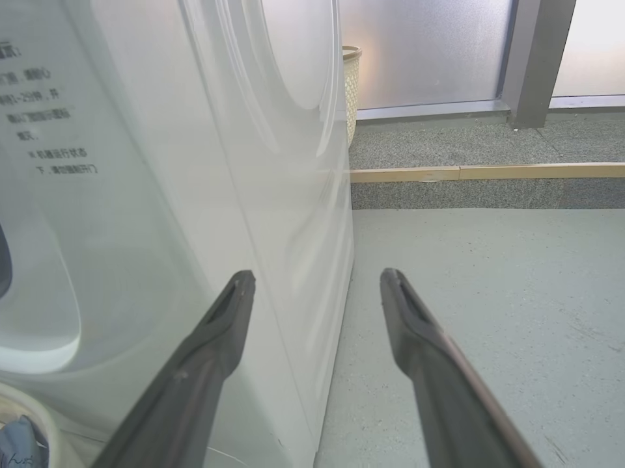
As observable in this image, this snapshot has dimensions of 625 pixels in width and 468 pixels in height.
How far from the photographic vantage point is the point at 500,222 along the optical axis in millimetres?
746

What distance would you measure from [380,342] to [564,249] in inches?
17.88

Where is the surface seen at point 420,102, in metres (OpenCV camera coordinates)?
(0.337, -0.412, 0.994)

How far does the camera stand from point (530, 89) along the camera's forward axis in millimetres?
805

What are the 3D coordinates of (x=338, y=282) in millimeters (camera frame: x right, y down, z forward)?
(40, 77, 508)

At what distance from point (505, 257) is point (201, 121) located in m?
0.689

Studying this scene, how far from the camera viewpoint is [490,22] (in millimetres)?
836

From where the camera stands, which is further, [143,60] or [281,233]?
[281,233]

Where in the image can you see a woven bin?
(351, 85)

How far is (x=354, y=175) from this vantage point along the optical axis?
0.796 m

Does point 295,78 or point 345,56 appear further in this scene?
point 345,56

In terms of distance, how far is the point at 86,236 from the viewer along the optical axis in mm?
143

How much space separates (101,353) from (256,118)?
19.5 centimetres

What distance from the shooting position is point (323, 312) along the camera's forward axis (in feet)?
1.349

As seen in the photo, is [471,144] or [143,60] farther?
[471,144]

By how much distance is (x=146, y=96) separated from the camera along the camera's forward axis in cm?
10.8

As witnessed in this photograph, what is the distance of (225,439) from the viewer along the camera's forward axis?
11.17 inches

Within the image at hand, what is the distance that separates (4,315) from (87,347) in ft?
0.446

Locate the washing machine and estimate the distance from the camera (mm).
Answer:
[130,194], 122 mm
